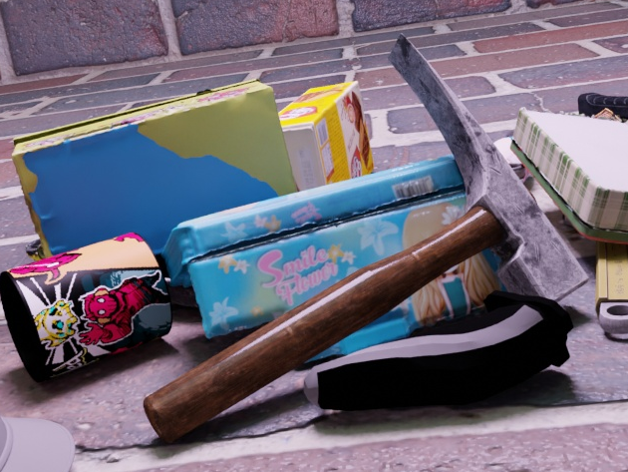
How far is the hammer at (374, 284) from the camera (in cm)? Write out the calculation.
Edges: (147, 419), (501, 152)
True size across the line of sight: about 28.9 cm
Apparent size = sqrt((501 - 147)^2 + (419 - 152)^2) = 443 px
Focal length: about 910 px
Distance from the camera = focal length * true size / apparent size = 910 * 28.9 / 443 = 59.4 cm
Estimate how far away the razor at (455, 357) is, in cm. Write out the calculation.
Edges: (321, 408), (564, 309)
True size across the line of sight: about 15.4 cm
Apparent size = sqrt((564 - 321)^2 + (408 - 309)^2) = 262 px
Distance from the camera = focal length * true size / apparent size = 910 * 15.4 / 262 = 53.5 cm
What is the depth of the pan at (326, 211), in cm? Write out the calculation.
Edges: (171, 286), (452, 158)
True size across the line of sight: about 27.1 cm
Apparent size = sqrt((452 - 171)^2 + (286 - 158)^2) = 309 px
Distance from the camera = focal length * true size / apparent size = 910 * 27.1 / 309 = 79.8 cm
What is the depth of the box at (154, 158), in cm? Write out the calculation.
Edges: (28, 209), (285, 144)
True size across the line of sight: about 22.6 cm
Apparent size = sqrt((285 - 28)^2 + (209 - 144)^2) = 265 px
Distance from the camera = focal length * true size / apparent size = 910 * 22.6 / 265 = 77.6 cm
